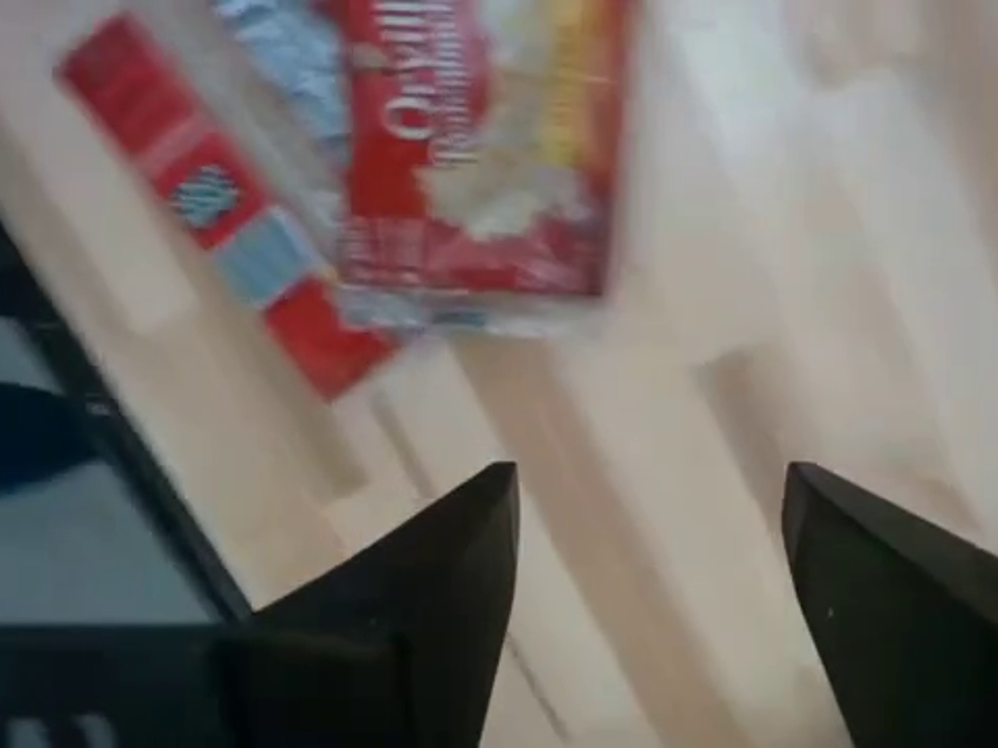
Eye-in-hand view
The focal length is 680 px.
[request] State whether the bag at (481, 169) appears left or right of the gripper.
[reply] left
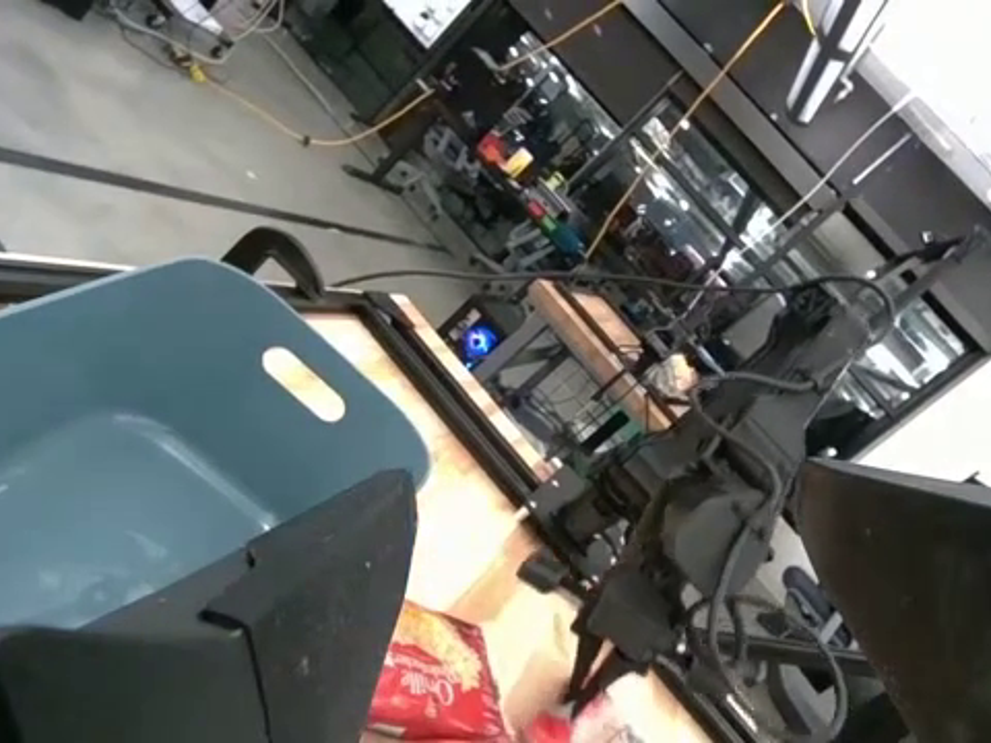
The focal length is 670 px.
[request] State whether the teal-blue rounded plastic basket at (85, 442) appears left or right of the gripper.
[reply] left
